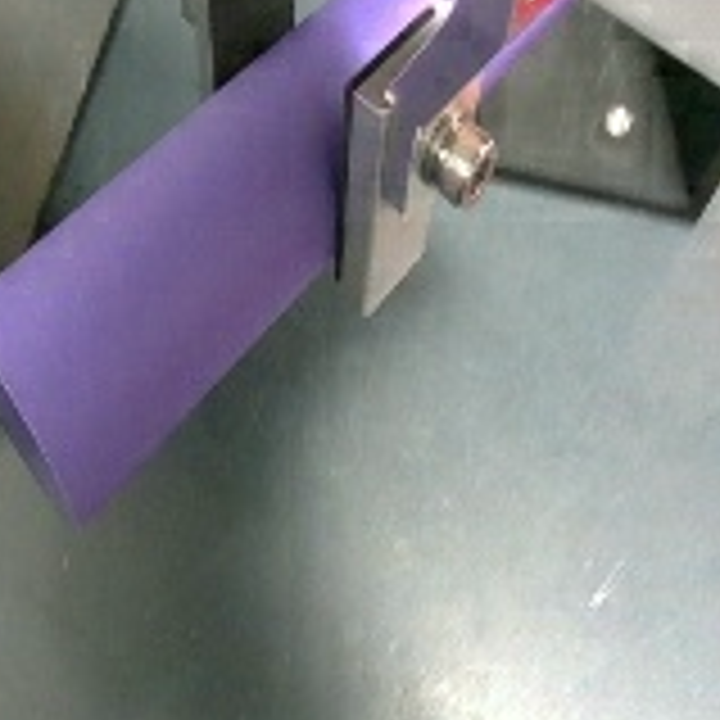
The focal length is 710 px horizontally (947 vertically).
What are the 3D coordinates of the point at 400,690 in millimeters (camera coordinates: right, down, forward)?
(10, 61, 177)

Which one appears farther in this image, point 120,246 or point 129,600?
point 129,600

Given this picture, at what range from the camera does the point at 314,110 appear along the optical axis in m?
0.140

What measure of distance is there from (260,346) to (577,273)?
0.113m

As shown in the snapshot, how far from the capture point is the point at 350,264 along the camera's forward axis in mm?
146

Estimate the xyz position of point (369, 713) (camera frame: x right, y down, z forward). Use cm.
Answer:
(0.2, 6.4, 17.3)

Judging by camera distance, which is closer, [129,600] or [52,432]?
[52,432]

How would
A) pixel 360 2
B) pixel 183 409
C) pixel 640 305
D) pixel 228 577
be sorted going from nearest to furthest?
pixel 183 409
pixel 360 2
pixel 228 577
pixel 640 305

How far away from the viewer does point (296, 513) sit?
7.56 inches

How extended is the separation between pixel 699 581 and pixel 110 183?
175 mm

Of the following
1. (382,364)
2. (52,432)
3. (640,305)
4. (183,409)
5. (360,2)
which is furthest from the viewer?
(640,305)

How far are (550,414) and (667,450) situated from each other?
0.118ft

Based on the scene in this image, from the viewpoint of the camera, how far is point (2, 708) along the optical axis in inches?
6.11

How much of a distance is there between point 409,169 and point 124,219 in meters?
0.051

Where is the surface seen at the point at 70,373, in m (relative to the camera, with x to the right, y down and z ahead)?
(-0.046, 0.002, 0.109)

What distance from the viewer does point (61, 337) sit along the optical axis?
10.9cm

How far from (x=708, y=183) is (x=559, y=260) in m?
0.058

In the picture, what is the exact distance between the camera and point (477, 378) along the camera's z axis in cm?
22.4

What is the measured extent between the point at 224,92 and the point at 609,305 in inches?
6.16

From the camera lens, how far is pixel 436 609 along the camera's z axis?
7.39 inches

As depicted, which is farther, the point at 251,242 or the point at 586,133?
the point at 586,133

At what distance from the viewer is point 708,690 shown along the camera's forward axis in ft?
0.632

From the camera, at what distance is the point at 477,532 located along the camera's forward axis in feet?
0.656
